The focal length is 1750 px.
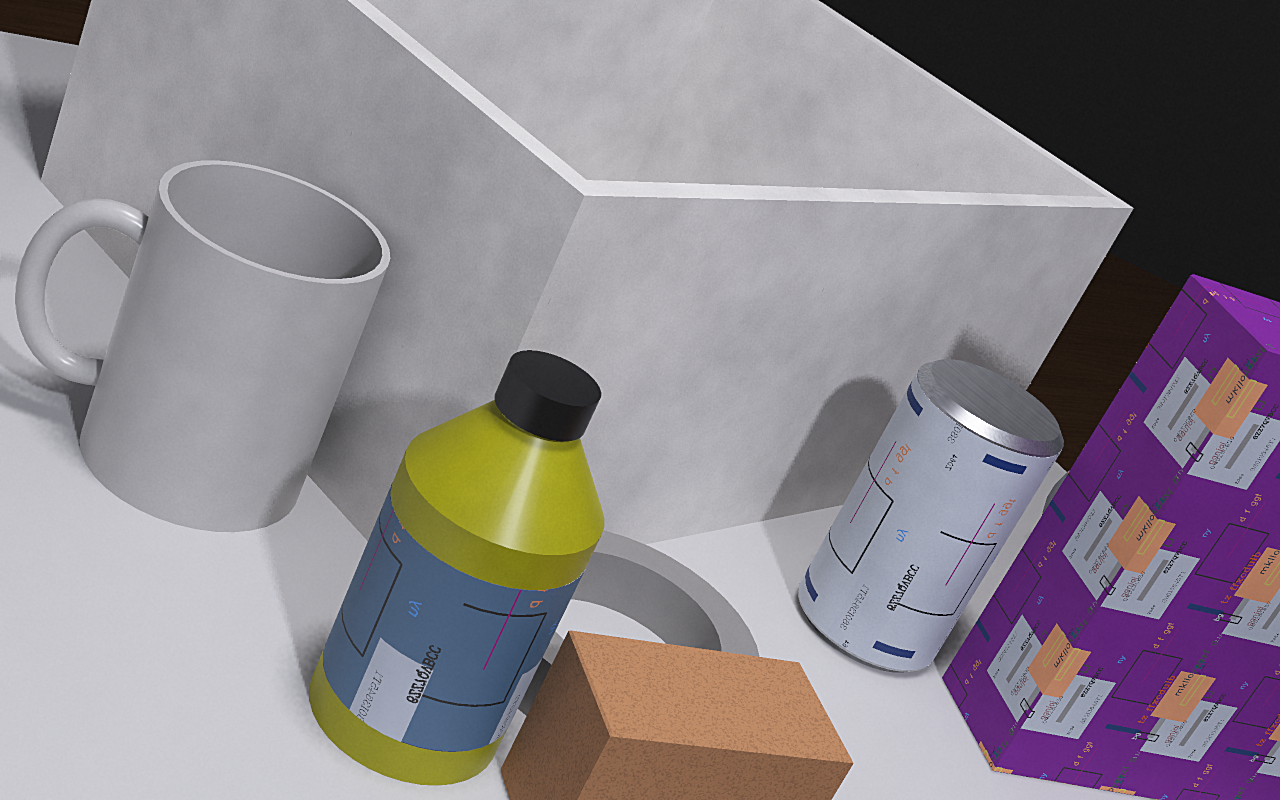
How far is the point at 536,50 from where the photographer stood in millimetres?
959

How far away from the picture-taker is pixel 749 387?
73.0 cm

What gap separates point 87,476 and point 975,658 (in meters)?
0.36

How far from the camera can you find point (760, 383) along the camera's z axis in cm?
73.4

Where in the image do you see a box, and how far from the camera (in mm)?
(673,727), 537 mm

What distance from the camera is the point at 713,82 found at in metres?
1.04

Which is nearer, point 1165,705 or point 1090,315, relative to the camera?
point 1165,705

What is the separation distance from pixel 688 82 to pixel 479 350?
0.47m

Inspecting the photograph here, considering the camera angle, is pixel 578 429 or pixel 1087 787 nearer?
pixel 578 429

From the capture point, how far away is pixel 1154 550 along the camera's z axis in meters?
0.66

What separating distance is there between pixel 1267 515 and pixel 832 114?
1.308 ft

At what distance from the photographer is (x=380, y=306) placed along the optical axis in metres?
0.65

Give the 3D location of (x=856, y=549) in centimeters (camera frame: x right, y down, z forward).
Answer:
(9.0, 6.2, 72.5)

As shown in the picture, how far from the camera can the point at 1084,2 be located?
12.829ft

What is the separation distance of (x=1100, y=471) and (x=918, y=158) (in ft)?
1.00

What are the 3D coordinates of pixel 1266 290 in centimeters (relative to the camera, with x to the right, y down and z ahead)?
(144.3, -25.2, 403.9)

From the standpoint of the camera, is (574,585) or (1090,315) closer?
(574,585)

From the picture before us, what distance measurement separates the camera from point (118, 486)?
0.63m

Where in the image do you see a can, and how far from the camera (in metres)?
[928,515], 0.703 metres
